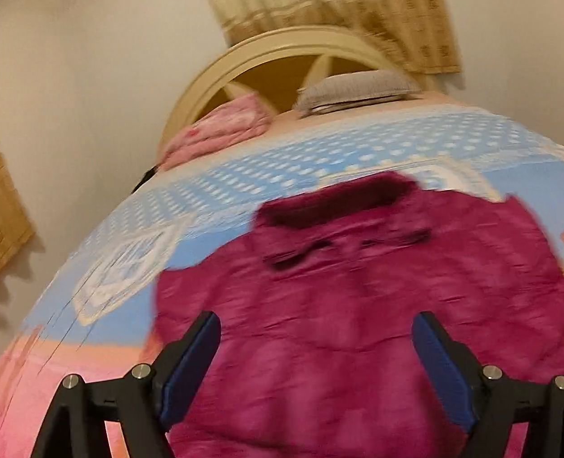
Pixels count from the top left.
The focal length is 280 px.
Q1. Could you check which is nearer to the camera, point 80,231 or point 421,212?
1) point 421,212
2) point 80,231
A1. 1)

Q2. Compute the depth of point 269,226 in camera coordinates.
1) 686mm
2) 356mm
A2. 2)

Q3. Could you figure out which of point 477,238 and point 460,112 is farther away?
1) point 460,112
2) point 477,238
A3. 1)

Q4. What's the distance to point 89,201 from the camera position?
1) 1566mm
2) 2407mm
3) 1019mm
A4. 1)

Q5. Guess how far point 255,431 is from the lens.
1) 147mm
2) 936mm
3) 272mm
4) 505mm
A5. 1)

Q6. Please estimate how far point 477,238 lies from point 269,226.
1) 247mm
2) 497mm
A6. 1)

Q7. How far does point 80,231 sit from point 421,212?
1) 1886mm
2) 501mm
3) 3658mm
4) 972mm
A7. 1)

